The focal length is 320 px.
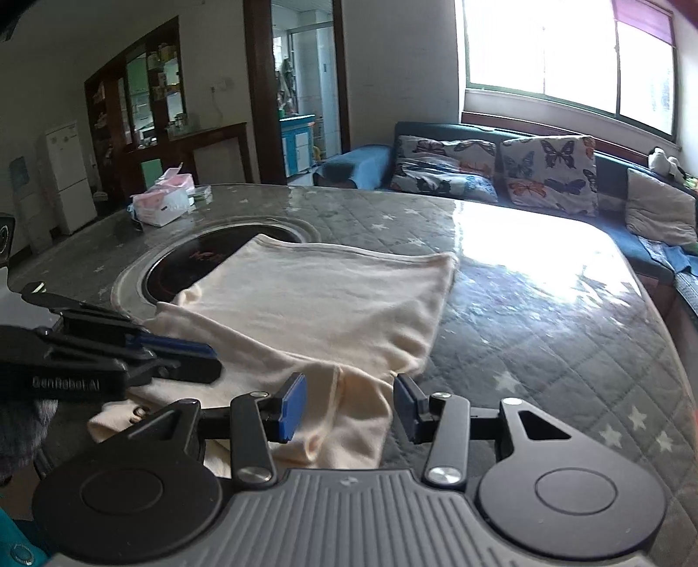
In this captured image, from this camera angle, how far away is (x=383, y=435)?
0.613 feet

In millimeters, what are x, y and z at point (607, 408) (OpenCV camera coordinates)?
(213, 87, 194)

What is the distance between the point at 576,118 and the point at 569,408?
279.2 centimetres

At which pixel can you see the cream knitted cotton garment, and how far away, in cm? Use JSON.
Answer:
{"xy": [314, 313], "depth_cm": 30.7}

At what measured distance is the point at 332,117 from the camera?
13.614 feet

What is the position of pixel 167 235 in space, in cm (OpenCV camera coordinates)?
(-34.7, -13.0, 54.1)

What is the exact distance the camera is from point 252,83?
2144 mm

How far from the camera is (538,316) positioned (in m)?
0.295

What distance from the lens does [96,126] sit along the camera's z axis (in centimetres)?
310.8

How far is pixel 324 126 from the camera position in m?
4.122

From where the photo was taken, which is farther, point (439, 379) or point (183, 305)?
point (183, 305)

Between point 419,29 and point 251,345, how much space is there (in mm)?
2273

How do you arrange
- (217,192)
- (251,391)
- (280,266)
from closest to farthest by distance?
(251,391) → (280,266) → (217,192)

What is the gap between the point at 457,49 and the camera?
1517 mm

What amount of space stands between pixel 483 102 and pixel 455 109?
63.1 cm

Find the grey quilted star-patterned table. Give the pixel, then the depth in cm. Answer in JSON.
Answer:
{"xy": [545, 332], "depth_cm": 27.7}

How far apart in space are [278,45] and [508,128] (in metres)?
3.070

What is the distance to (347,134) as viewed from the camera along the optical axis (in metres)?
2.151
